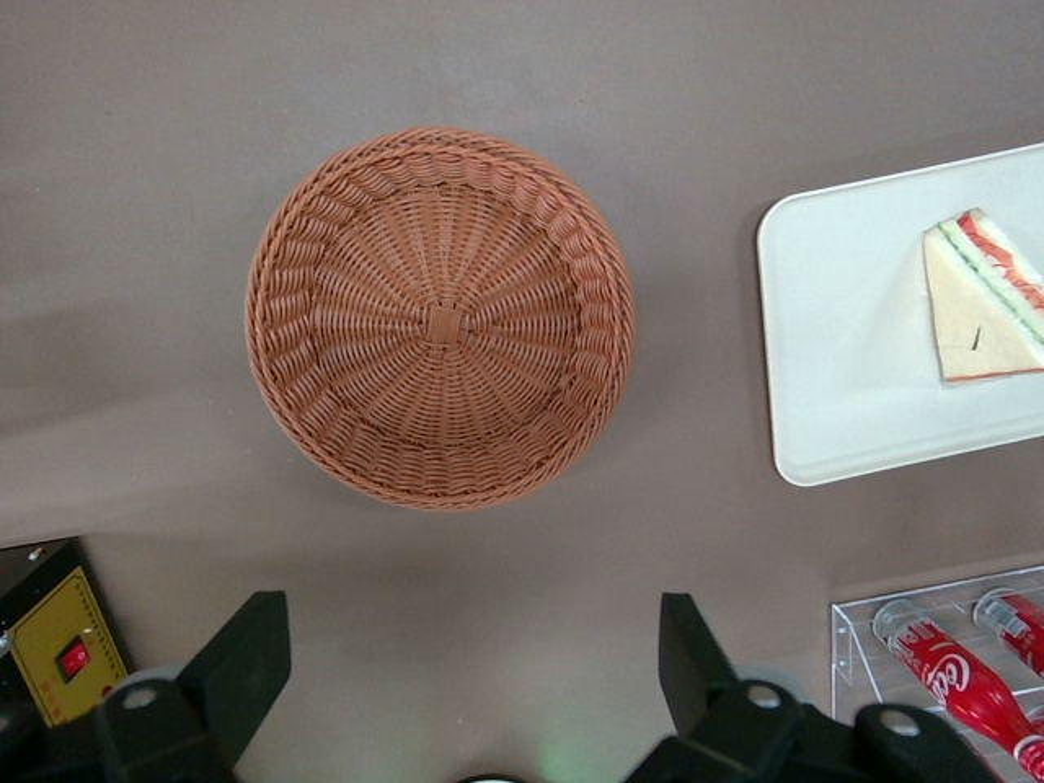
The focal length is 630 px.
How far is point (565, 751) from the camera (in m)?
0.68
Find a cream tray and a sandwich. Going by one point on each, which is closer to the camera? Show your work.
Cream tray: at (849, 325), depth: about 55.6 cm
Sandwich: at (987, 294), depth: about 49.5 cm
Compare the depths: 49.5 < 55.6
Closer to the camera: sandwich
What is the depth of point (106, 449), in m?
0.54
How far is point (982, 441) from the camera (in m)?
0.60
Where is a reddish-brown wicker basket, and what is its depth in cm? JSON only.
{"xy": [442, 317], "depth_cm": 51.5}
